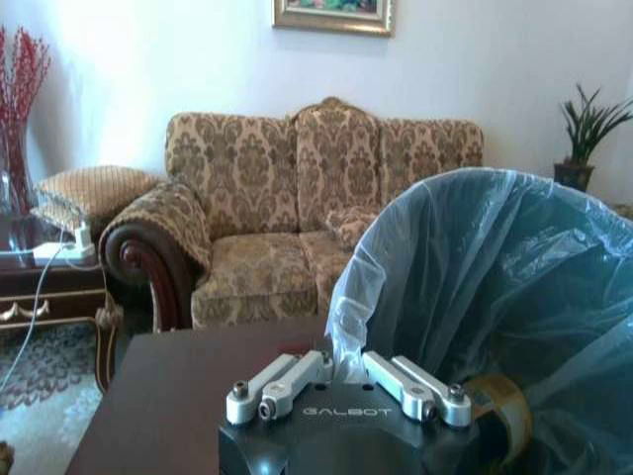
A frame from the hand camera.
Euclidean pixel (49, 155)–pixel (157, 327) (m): 1.31
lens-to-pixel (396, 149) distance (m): 2.06
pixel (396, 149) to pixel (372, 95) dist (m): 0.41
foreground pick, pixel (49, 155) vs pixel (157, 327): pixel (157, 327)
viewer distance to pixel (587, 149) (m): 2.42
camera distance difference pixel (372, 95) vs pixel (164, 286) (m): 0.94
